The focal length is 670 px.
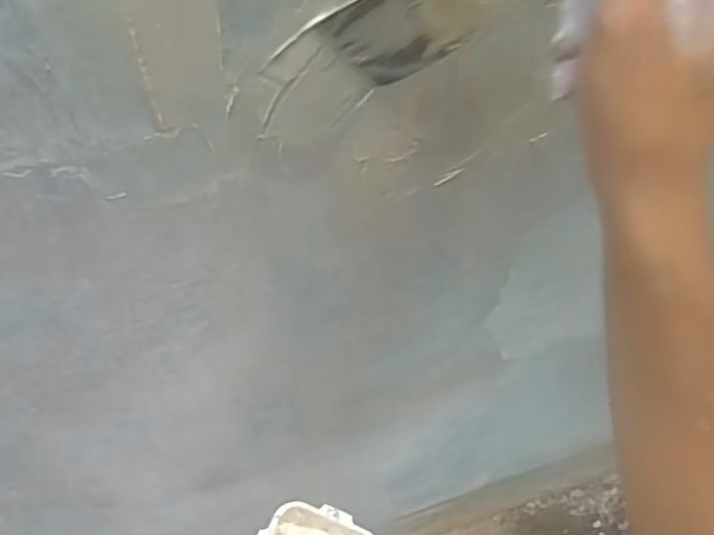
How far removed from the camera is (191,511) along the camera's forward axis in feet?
2.56

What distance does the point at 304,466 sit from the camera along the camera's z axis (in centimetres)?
76.5

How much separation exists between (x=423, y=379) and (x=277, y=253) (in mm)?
313

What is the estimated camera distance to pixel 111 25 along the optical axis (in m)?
0.26

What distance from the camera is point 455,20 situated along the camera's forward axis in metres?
0.28

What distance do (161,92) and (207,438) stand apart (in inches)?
16.27

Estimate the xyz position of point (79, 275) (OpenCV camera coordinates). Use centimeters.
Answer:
(-15.2, 0.5, 38.1)

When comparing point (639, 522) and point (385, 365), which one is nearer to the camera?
point (639, 522)

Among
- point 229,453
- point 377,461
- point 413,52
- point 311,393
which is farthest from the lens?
point 377,461

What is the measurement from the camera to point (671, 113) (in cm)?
22.8

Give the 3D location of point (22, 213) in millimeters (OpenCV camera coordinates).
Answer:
(-157, -26, 327)

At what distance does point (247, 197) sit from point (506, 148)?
15.6 cm

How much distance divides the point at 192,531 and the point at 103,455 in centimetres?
30.2

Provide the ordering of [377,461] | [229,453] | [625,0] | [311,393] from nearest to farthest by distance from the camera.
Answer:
1. [625,0]
2. [311,393]
3. [229,453]
4. [377,461]

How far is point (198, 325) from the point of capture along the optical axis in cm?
45.3

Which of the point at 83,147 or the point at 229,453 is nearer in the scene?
the point at 83,147

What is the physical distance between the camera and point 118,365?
0.47 metres

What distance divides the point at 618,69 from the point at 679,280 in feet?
0.30

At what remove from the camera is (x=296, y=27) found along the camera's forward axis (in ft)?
0.94

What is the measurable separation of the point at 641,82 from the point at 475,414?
668 mm

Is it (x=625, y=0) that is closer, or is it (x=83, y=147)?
(x=625, y=0)

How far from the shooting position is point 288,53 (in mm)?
296

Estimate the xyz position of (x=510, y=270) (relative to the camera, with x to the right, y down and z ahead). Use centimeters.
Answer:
(12.6, 0.3, 53.0)
